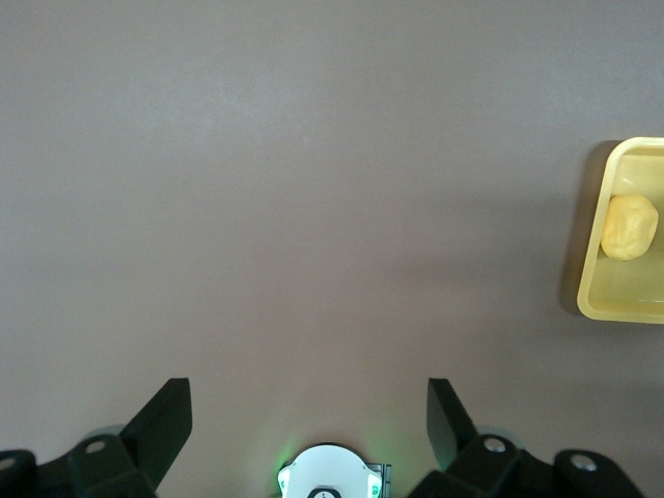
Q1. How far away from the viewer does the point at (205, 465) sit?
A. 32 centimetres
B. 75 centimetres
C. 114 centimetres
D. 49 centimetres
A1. B.

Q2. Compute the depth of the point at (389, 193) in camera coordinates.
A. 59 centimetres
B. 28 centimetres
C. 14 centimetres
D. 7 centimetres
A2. A.

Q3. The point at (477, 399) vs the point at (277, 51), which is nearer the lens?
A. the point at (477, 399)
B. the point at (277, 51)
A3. B.

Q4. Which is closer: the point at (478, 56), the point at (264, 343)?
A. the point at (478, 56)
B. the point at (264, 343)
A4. A.

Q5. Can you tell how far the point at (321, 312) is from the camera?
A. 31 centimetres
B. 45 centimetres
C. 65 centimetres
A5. C.

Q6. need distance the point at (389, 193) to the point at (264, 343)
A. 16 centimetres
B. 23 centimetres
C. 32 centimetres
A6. C.

